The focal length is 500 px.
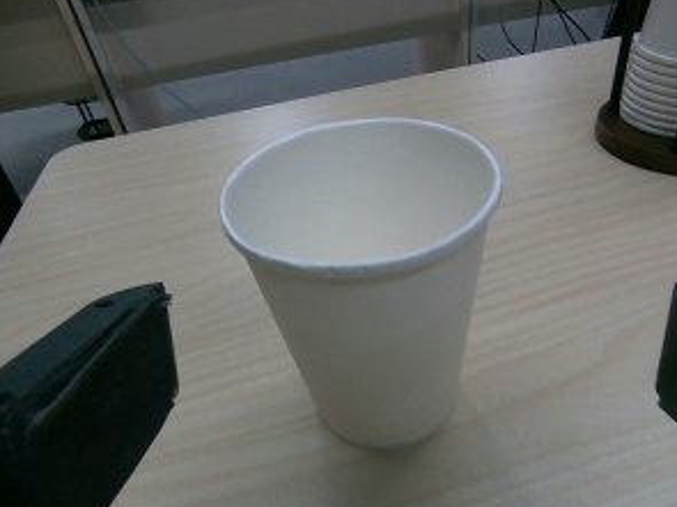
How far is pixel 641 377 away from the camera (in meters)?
0.171

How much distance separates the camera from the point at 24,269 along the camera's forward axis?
28.0cm

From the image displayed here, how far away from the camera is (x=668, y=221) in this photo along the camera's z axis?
0.784 feet

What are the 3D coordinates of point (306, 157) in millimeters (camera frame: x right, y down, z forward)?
(-10, -31, 161)

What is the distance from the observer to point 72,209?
0.329m

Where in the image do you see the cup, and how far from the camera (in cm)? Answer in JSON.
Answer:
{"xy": [368, 297], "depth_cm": 11.1}

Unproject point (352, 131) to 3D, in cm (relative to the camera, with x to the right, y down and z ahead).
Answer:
(0.5, -3.9, 16.1)

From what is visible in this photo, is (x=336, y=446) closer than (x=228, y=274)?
Yes

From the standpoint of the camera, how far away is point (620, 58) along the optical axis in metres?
0.297

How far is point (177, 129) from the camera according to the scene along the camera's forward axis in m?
0.414

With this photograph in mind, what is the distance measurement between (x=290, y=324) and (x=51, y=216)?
0.260 metres

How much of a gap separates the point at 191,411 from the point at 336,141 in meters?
0.112

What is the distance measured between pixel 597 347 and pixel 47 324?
241 millimetres

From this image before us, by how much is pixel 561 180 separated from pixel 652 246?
0.234 feet

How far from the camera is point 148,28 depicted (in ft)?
4.785

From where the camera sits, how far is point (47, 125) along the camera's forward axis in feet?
7.242

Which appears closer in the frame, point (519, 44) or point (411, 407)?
point (411, 407)

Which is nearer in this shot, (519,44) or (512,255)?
(512,255)
